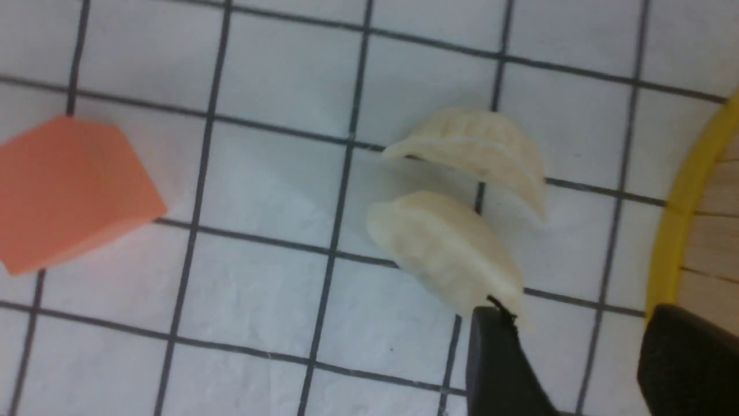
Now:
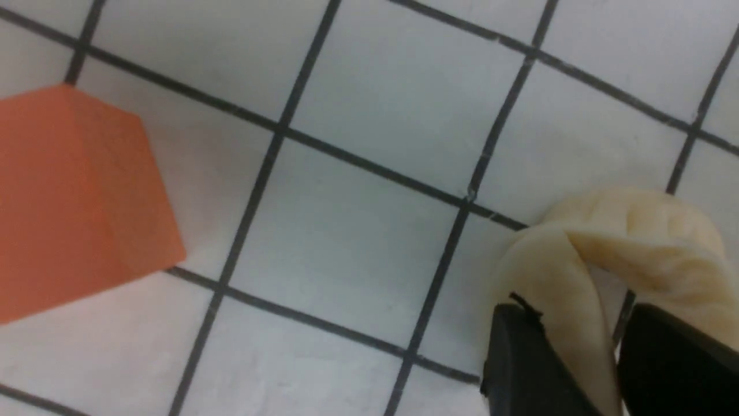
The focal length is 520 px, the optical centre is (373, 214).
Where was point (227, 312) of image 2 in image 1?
[201, 242]
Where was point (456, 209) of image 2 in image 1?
[344, 147]
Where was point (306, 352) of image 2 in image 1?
[259, 261]
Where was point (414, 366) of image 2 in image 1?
[336, 258]
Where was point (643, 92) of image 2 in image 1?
[458, 37]
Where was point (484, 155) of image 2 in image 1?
[353, 105]
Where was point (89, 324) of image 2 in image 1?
[115, 267]
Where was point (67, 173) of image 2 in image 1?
[75, 163]
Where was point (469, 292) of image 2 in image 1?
[362, 201]
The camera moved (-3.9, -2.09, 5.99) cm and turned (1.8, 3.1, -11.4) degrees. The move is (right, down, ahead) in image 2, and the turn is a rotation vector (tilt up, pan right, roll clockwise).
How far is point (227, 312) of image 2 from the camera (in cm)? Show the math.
Same point in image 1: (201, 242)
Lens distortion: small
Without the rotation = (201, 242) rotated by (-1.8, -3.1, 11.4) degrees = (165, 221)
Parallax in y = 221 - 312 = -91 px
Pixels from centre = 221 - 214 = 7 px
Depth = (focal length * move down - pixels from centre * move ahead) / parallax = (520 * (-2.09) - 7 * 5.99) / (-91) = (-1086.8 - 41.93) / (-91) = -1128.73 / (-91) = 12.4 cm
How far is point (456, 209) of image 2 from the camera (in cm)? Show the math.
Same point in image 1: (344, 147)
Lens distortion: small
Without the rotation = (344, 147) rotated by (-1.8, -3.1, 11.4) degrees = (328, 156)
Parallax in x = 328 - 456 = -128 px
Pixels from centre = 328 - 373 = -45 px
Depth = (focal length * move right - pixels from centre * move ahead) / parallax = (520 * (-3.9) - (-45) * 5.99) / (-128) = (-2028 - (-269.55)) / (-128) = -1758.45 / (-128) = 13.7 cm
